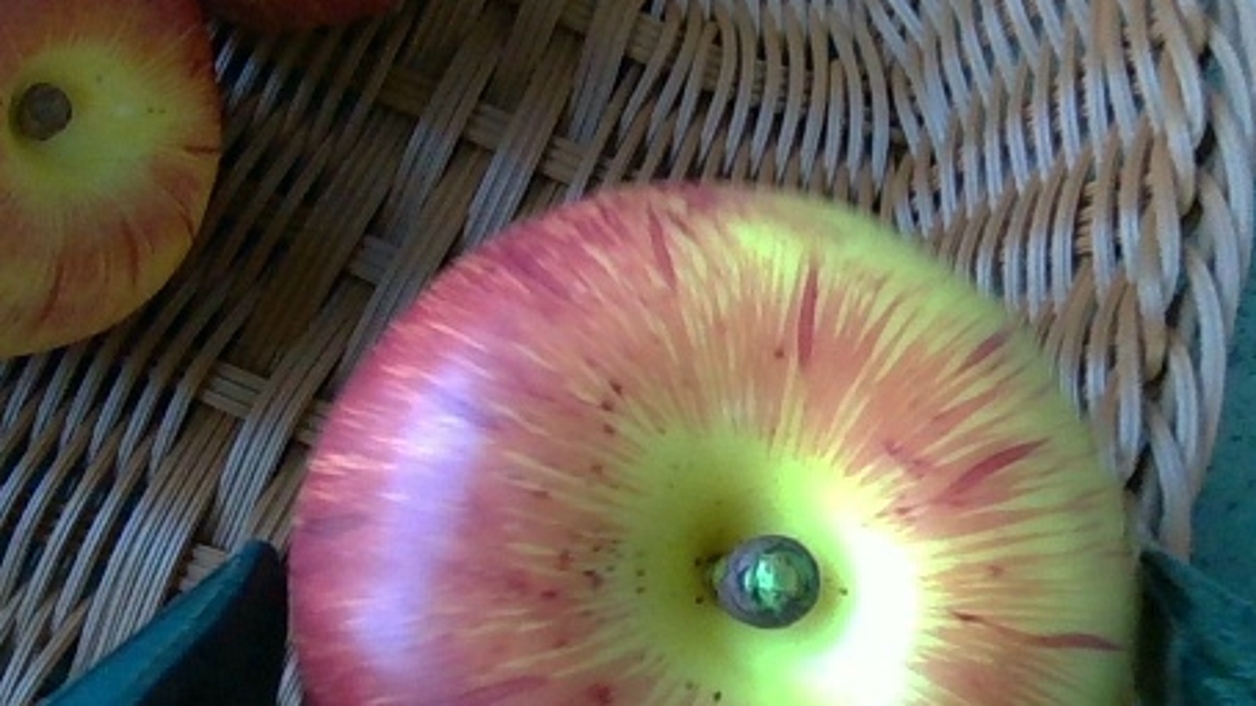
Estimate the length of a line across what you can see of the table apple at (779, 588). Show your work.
Physical size: about 6.5 cm
Edge pixels: (291, 588), (1135, 588)
Size in pixels = 1135 - 291 = 844 px
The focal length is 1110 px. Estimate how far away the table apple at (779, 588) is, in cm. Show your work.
Depth = focal length * physical size / size in pixels = 1110 * 6.5 / 844 = 8.5 cm
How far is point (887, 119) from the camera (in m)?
0.217
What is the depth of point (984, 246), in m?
0.188
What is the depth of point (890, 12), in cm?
22.3
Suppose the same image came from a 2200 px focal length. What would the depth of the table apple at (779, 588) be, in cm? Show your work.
Depth = focal length * physical size / size in pixels = 2200 * 6.5 / 844 = 16.9 cm
